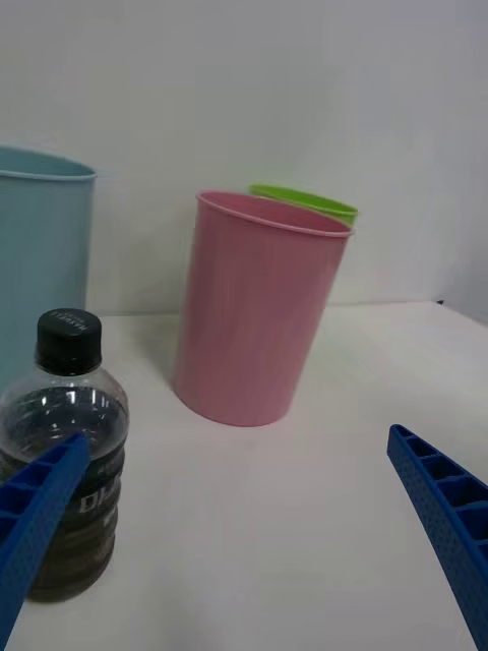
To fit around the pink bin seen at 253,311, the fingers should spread 5.7 inches.
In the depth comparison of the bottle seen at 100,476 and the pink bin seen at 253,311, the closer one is the bottle.
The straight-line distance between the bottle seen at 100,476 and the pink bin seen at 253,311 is 8.1 inches.
